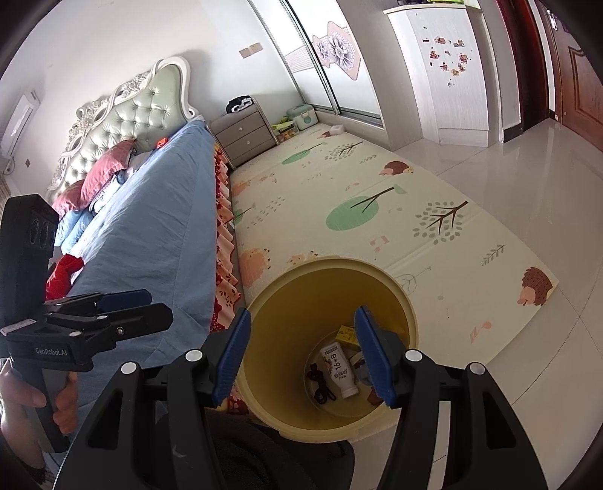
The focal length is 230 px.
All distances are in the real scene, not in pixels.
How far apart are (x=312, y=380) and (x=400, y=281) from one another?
0.35 metres

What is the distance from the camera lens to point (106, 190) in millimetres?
1283

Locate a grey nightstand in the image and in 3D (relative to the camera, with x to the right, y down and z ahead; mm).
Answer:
[241, 137], at (-453, -896, 1593)

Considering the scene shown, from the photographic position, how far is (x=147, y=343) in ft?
0.89

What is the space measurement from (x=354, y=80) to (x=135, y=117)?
5.775 feet

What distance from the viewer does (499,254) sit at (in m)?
0.49

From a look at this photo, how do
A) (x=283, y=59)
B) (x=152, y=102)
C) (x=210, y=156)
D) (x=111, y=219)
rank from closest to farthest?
(x=111, y=219) → (x=210, y=156) → (x=152, y=102) → (x=283, y=59)

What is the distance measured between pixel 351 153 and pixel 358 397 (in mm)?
1139

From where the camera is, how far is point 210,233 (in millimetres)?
701

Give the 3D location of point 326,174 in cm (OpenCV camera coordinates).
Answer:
(13.1, -39.2, 109.9)

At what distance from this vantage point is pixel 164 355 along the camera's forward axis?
0.28m

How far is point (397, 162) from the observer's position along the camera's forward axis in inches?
37.39

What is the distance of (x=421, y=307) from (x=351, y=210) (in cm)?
46.6

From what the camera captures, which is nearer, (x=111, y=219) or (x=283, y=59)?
(x=111, y=219)

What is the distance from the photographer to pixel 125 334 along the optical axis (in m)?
0.10

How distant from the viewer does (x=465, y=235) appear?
1.911 ft

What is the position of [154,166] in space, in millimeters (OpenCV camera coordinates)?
(-483, -290, 620)

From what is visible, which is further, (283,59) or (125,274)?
(283,59)

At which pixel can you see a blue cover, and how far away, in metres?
[151,226], 0.433 metres
